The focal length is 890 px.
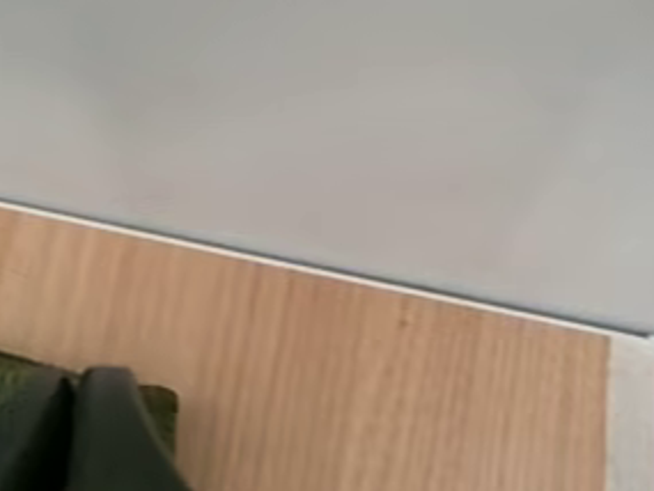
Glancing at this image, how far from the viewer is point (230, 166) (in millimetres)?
173

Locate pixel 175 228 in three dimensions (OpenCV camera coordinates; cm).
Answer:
(-3.4, -0.4, 19.9)

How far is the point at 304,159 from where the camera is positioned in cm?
16.7

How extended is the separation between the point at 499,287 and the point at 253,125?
7.0cm

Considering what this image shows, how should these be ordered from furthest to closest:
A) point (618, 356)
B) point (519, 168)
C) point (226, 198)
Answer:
point (618, 356)
point (226, 198)
point (519, 168)

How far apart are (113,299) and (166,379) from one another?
0.070 feet

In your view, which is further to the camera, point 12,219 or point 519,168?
point 12,219

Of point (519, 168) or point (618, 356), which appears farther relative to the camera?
point (618, 356)

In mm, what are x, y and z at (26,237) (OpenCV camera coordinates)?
(-68, -2, 196)

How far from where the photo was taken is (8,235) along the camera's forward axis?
0.640 ft

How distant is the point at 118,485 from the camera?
80mm

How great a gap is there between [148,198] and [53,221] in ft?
0.083

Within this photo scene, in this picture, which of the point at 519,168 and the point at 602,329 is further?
the point at 602,329

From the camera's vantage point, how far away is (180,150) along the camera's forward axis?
0.171 m

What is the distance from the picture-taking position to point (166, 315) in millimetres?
195

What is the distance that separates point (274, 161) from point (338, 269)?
4.2 cm

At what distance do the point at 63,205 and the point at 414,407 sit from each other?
89mm

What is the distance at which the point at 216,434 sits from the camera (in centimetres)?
18.9

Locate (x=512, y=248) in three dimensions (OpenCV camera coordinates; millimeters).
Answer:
(36, 0, 186)

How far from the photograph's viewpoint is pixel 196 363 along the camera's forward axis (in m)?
0.193

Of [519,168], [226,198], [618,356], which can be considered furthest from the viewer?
[618,356]

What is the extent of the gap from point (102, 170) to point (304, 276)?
0.051 m

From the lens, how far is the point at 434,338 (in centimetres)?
20.3
